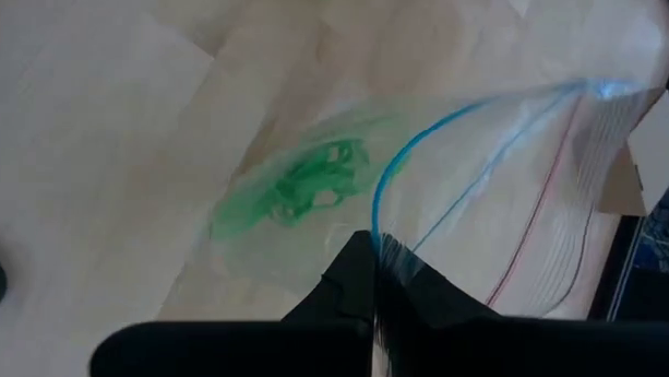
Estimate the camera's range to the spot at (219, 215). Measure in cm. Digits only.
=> 22.1
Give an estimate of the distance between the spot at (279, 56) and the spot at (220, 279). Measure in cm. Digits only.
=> 14.8
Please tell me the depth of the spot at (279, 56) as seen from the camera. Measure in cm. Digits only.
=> 23.3
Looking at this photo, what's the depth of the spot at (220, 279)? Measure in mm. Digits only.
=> 223
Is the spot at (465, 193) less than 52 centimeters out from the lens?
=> yep
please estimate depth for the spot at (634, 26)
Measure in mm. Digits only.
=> 448
